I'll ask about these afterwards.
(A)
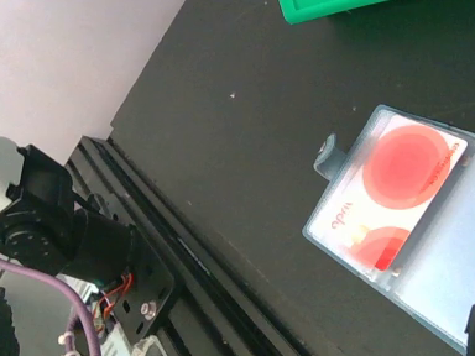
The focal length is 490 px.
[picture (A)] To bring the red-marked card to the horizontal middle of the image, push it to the left.
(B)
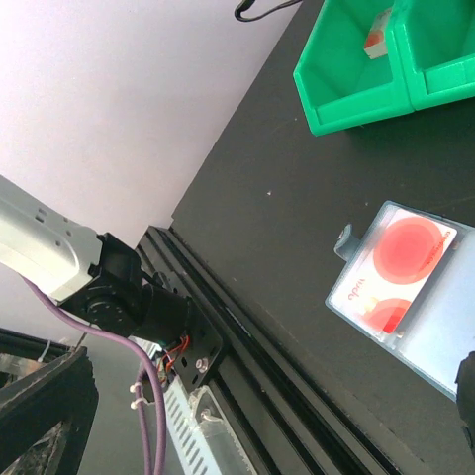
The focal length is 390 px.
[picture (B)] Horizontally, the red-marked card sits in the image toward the right.
